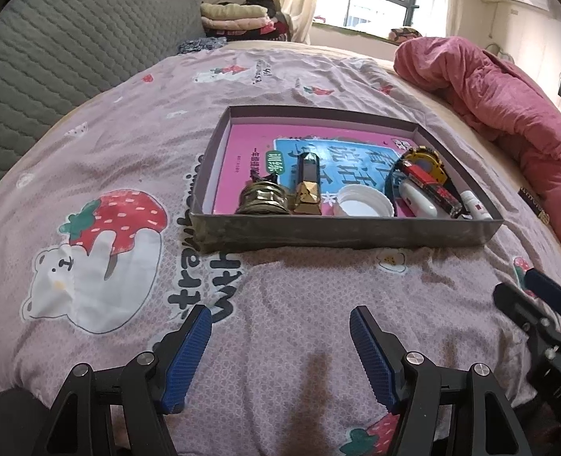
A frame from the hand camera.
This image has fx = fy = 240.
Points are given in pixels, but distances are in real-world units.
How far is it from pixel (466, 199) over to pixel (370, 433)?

around 24.3 cm

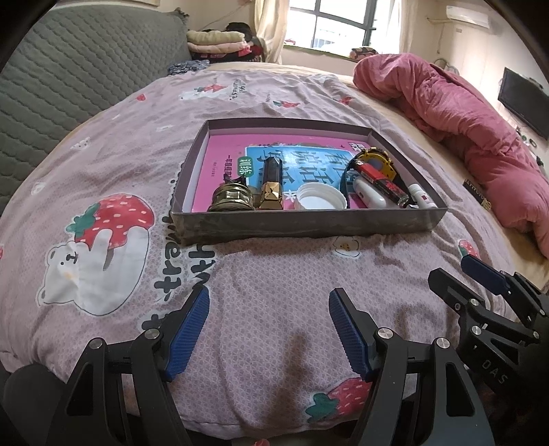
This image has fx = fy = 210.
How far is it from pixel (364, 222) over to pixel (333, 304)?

around 10.5 cm

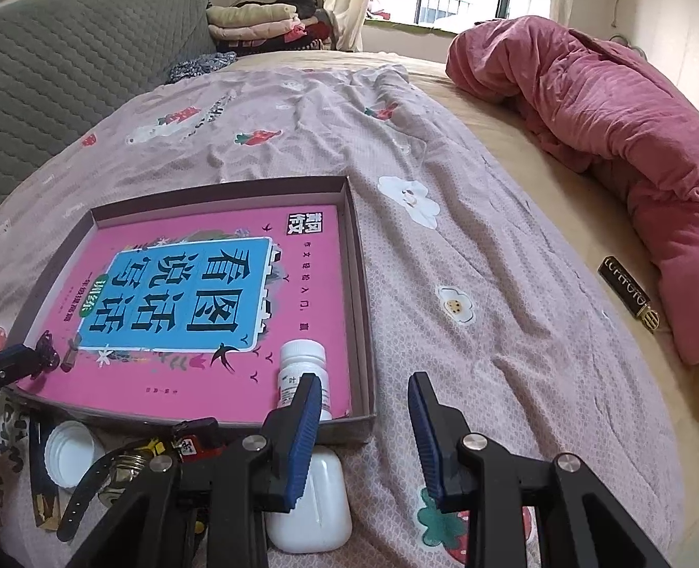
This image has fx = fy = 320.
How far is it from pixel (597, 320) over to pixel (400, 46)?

around 283.7 cm

